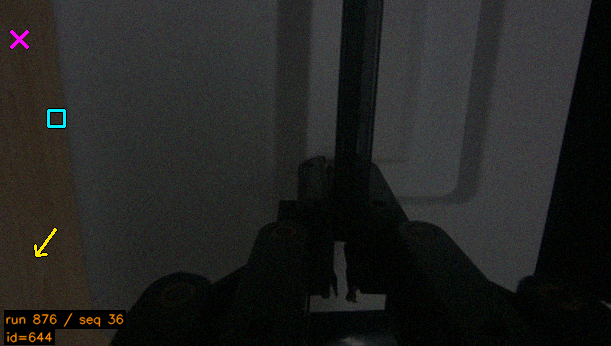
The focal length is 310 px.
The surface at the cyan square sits 10.8 inches from the camera.
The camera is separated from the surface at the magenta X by 10.2 inches.
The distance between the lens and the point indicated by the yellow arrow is 11.9 inches.
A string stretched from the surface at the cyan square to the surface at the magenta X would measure 2.7 inches.
